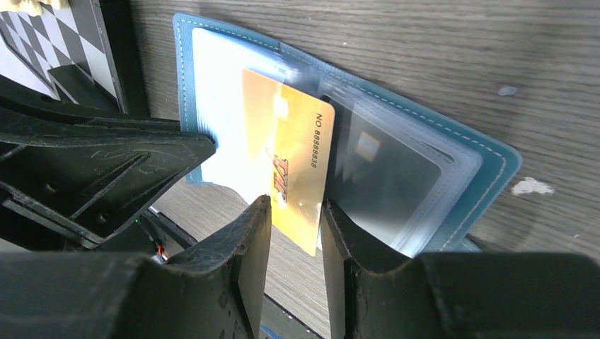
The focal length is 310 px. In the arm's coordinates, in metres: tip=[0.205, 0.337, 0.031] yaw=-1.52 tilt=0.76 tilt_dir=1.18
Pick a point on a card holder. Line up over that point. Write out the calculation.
Card holder: at (419, 173)
Spot straight below the gripper: (301, 200)
Error right in the picture ≈ 0.050 m
Error up in the picture ≈ 0.036 m
Picture right, in the arm's axes = (cos(yaw), sin(yaw)) = (cos(-1.52), sin(-1.52)) = (0.051, -0.999)
Picture up, in the arm's axes = (-sin(yaw), cos(yaw)) = (0.999, 0.051)
Move = error right * picture right + error up * picture up = 0.050 * (0.051, -0.999) + 0.036 * (0.999, 0.051) = (0.039, -0.048) m
New position = tip + move = (0.205, 0.337) + (0.039, -0.048) = (0.244, 0.289) m
Distance to move = sqrt(0.039^2 + (-0.048)^2) = 0.062 m
Lined up before moving (within 0.02 m)? 0.062 >= 0.02, so no
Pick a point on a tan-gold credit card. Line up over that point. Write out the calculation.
Tan-gold credit card: at (288, 116)
Spot straight below the gripper: (301, 200)
Error right in the picture ≈ -0.009 m
Error up in the picture ≈ 0.043 m
Picture right, in the arm's axes = (cos(yaw), sin(yaw)) = (cos(-1.52), sin(-1.52)) = (0.051, -0.999)
Picture up, in the arm's axes = (-sin(yaw), cos(yaw)) = (0.999, 0.051)
Move = error right * picture right + error up * picture up = -0.009 * (0.051, -0.999) + 0.043 * (0.999, 0.051) = (0.042, 0.011) m
New position = tip + move = (0.205, 0.337) + (0.042, 0.011) = (0.247, 0.348) m
Distance to move = sqrt(0.042^2 + 0.011^2) = 0.043 m
Lined up before moving (within 0.02 m)? 0.043 >= 0.02, so no
